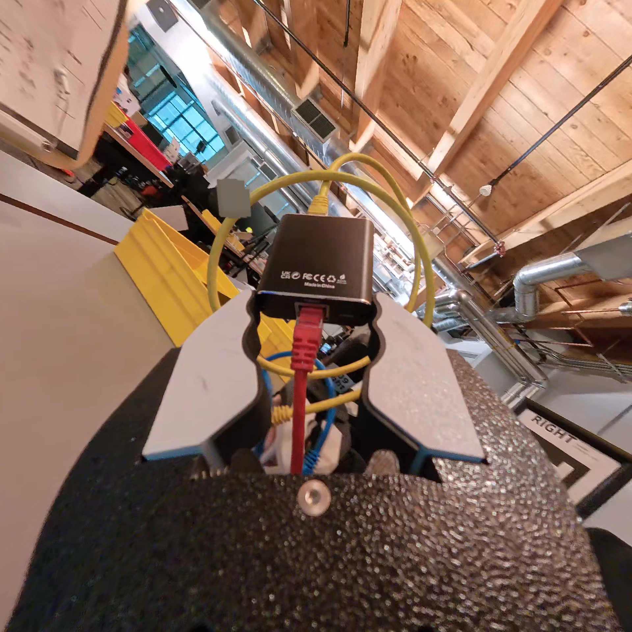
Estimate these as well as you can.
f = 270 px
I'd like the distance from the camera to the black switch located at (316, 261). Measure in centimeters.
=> about 12.6 cm
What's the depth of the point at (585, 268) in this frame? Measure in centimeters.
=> about 203.1 cm
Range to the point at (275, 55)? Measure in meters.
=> about 4.488 m
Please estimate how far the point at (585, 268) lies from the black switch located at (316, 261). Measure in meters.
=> about 2.831 m
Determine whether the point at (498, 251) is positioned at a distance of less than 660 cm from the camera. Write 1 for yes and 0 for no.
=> 1
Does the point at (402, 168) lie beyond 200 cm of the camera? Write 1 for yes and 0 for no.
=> 1
